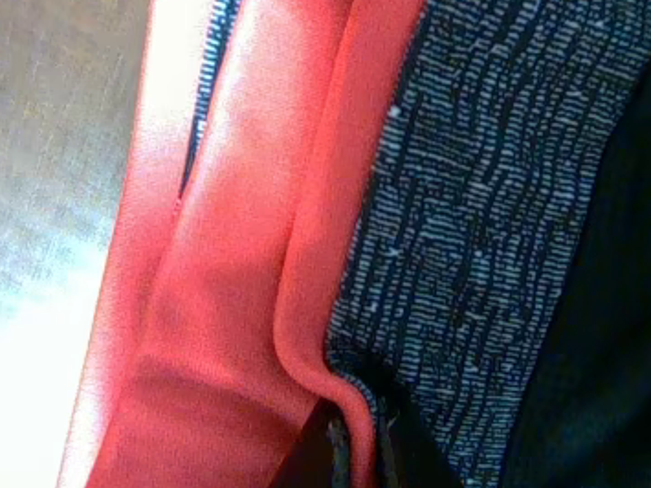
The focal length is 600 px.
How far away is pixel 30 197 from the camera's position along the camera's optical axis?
98mm

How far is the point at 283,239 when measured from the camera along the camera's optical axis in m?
0.10

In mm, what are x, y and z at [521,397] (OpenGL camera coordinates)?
(37, -29, -111)

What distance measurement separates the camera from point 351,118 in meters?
0.09

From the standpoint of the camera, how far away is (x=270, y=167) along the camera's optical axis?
9.6cm

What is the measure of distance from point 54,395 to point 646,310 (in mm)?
110

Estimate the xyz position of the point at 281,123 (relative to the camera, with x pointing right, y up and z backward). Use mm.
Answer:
(-7, 19, -95)

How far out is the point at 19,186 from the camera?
3.83 inches

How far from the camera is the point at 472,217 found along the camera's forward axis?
10.1 centimetres

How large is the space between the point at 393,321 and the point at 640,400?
57 mm

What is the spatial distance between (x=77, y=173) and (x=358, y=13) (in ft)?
0.17

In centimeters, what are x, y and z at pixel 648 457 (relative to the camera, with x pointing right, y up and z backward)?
(6.5, -4.3, -11.7)

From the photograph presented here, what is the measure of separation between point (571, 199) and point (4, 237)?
9.7cm

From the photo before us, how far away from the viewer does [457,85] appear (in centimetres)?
9.6

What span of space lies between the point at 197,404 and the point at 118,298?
0.072 ft

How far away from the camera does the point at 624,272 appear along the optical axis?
0.368 feet

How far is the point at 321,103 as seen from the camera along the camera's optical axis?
0.10 m

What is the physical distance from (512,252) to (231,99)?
0.05 m
